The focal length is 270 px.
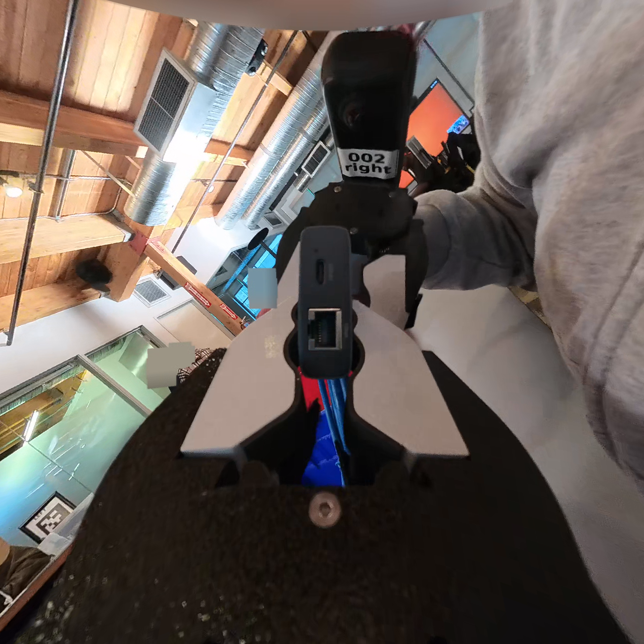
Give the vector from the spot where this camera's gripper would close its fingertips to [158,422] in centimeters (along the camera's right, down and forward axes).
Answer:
(-4.2, 3.5, -7.5)

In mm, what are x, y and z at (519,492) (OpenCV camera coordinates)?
(41, 35, 56)

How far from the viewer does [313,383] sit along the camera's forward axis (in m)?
0.50

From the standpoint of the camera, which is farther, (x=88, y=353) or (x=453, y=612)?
(x=88, y=353)

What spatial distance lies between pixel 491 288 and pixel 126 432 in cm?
441.7

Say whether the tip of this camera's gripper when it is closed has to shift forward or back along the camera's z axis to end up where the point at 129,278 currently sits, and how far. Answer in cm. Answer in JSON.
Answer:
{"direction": "forward", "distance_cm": 392.7}

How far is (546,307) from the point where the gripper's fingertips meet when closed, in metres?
0.16

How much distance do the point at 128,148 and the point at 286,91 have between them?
2578 mm

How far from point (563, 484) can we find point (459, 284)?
200 mm

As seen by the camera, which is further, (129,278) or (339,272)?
(129,278)

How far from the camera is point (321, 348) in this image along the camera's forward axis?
0.10m

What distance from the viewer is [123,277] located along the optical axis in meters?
4.08

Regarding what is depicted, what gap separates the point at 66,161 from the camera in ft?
8.60

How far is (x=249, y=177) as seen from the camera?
4.66 meters

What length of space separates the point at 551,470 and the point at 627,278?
0.464ft

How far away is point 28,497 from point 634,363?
424.4cm

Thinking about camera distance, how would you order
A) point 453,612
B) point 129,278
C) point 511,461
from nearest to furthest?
point 453,612
point 511,461
point 129,278

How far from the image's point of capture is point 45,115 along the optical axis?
206.4cm

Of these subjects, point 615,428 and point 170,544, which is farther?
point 615,428

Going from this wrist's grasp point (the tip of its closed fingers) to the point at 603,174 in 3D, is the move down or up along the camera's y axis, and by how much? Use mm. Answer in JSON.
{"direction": "up", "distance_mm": 52}

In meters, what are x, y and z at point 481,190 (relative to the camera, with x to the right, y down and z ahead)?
(0.178, -0.148, 0.302)

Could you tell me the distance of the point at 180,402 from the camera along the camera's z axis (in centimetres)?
7.4

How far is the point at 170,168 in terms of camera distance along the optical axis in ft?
8.48

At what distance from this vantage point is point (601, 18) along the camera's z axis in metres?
0.11

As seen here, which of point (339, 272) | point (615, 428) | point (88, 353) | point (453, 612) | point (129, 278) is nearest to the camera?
point (453, 612)

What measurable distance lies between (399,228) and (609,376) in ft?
0.42

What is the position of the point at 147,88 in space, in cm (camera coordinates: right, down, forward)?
(-176.8, -235.8, 273.1)
